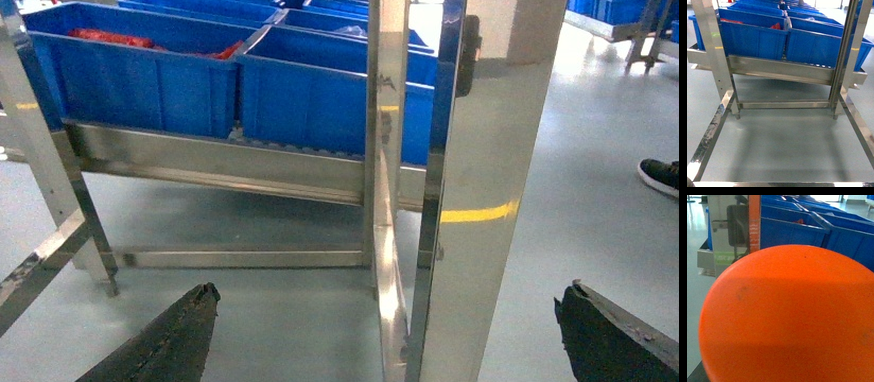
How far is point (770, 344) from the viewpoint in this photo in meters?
0.065

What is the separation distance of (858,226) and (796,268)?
124.6cm

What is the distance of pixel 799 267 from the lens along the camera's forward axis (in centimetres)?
7.8

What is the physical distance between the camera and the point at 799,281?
0.074m

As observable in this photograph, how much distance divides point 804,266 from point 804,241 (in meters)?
0.798

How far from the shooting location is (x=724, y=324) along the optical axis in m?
0.066

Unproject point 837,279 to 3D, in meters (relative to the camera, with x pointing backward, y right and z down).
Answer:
(-0.076, 0.020, -0.003)

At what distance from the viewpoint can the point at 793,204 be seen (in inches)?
57.28

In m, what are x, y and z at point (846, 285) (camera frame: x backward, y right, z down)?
(-0.075, 0.023, -0.001)

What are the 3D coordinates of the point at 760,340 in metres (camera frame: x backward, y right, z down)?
(-0.065, -0.006, 0.017)

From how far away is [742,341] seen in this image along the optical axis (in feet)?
0.211

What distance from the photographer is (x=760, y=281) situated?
0.073 meters

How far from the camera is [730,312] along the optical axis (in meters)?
0.068

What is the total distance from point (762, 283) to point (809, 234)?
31.50 inches

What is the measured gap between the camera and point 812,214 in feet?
3.603
